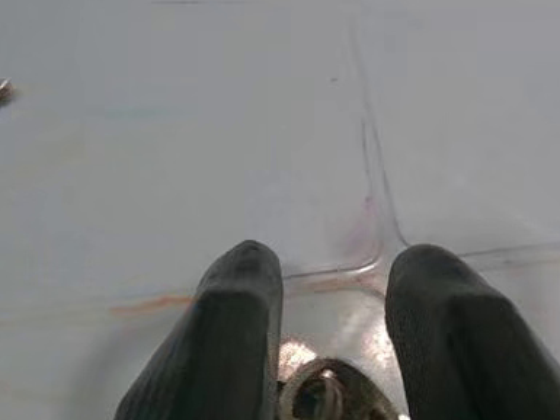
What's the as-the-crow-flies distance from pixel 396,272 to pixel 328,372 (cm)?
roughly 2.7 cm

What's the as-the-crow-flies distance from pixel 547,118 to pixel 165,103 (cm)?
roughly 12.1 cm

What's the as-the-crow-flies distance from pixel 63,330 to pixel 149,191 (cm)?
roughly 4.1 cm

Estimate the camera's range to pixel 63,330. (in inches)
About 4.7 in.

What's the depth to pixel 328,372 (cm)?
It's about 11.5 cm away.

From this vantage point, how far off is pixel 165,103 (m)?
The depth is 0.167 m.

